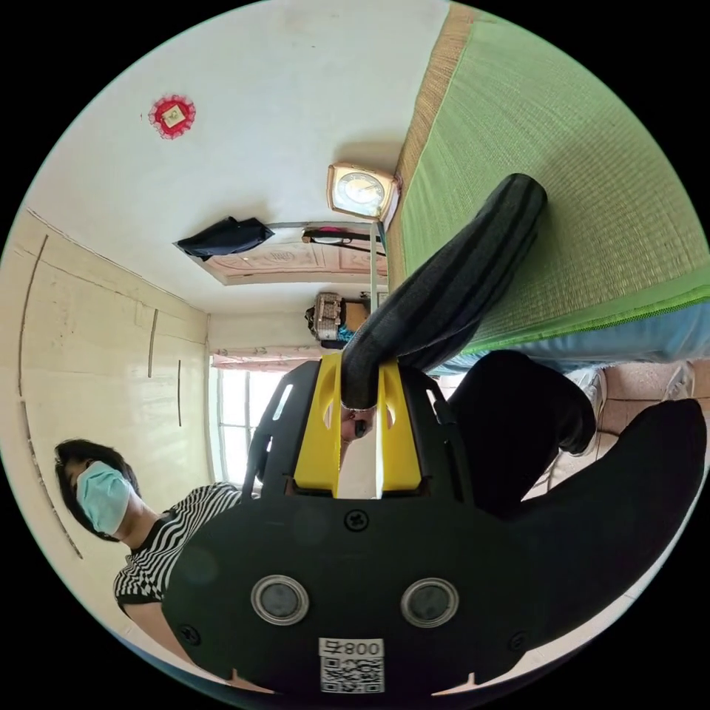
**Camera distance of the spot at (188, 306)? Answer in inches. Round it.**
106 in or so.

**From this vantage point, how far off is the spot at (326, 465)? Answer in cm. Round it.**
The depth is 6 cm.

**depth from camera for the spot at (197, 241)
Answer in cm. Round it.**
Looks like 115 cm.

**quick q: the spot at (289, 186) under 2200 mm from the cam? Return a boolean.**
True

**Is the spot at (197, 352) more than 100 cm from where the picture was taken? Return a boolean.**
True

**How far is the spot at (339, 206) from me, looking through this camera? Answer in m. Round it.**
Its depth is about 1.04 m.

